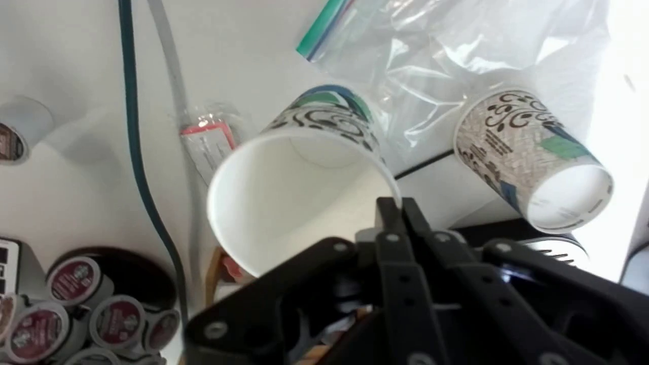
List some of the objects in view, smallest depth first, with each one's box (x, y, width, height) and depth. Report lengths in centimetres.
1. clear plastic bag: [298, 0, 311, 162]; 31.3 cm
2. coffee pod: [5, 302, 82, 62]; 33.3 cm
3. clear plastic bag: [179, 102, 73, 83]; 33.8 cm
4. coffee pod: [0, 293, 27, 50]; 33.8 cm
5. coffee pod: [89, 295, 57, 56]; 37.3 cm
6. green cable: [119, 0, 69, 327]; 37.8 cm
7. coffee pod: [47, 256, 67, 54]; 38.2 cm

